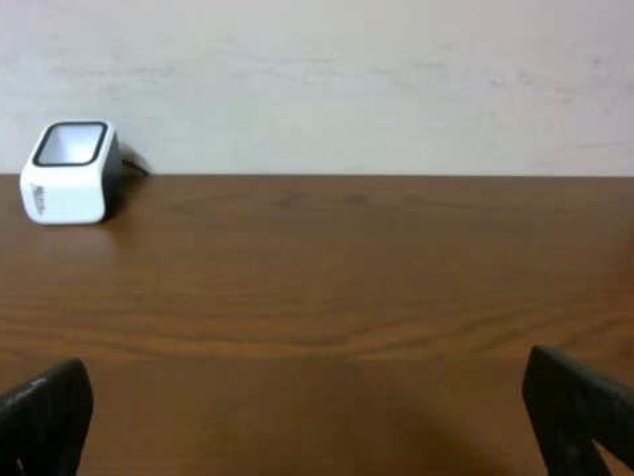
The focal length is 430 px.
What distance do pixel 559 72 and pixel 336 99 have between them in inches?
11.23

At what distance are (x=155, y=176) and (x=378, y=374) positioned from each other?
0.438 metres

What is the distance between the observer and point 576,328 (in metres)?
0.363

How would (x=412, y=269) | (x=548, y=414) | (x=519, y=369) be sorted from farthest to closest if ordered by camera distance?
1. (x=412, y=269)
2. (x=519, y=369)
3. (x=548, y=414)

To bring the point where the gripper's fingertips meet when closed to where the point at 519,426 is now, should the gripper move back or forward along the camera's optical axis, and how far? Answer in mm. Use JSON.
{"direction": "forward", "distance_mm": 187}

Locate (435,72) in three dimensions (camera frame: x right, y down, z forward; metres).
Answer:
(0.149, -0.209, 0.545)

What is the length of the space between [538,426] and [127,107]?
581 mm

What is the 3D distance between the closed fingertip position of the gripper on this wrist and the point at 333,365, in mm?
232

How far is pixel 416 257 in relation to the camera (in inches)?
17.56

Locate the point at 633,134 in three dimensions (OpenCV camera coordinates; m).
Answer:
(0.434, -0.143, 0.604)

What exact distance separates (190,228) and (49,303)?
0.164m

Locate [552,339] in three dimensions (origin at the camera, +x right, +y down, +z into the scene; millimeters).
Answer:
(189, 81, 351)

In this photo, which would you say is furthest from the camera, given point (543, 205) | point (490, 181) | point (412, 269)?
point (490, 181)

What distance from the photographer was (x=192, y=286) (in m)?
0.392

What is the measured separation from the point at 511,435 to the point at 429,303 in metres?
0.130

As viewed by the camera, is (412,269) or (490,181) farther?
(490,181)

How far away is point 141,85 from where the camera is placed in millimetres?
534

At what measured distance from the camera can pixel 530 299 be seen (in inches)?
15.48

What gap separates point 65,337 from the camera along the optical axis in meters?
0.331

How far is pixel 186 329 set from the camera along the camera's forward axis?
343 mm

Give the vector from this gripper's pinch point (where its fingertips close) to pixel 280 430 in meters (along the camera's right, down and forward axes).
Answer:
(-0.019, 0.088, 0.176)

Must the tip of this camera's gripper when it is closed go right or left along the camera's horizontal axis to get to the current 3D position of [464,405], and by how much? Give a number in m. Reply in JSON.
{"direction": "right", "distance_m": 0.104}

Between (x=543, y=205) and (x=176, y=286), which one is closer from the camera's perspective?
(x=176, y=286)

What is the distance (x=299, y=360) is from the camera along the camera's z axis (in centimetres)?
32.2

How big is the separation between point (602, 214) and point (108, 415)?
0.576 metres

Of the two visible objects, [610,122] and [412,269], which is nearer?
[412,269]

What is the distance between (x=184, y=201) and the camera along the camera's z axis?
536 millimetres
